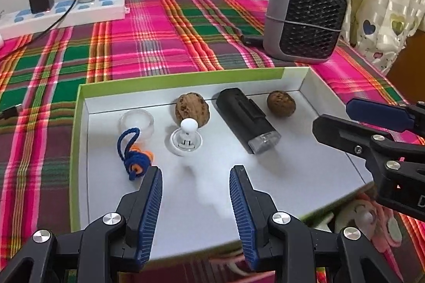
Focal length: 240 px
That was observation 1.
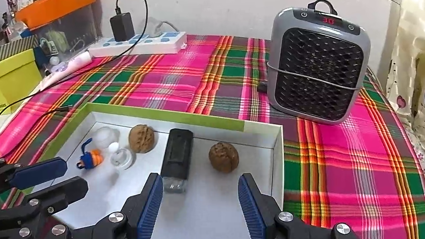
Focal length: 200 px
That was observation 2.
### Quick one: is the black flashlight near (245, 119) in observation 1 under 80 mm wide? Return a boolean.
True

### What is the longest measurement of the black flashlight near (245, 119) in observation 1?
Estimated 68 mm.

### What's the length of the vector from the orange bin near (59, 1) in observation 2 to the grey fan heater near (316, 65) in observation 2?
588 mm

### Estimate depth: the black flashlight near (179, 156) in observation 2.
The camera is 182 mm from the black flashlight near (179, 156) in observation 2.

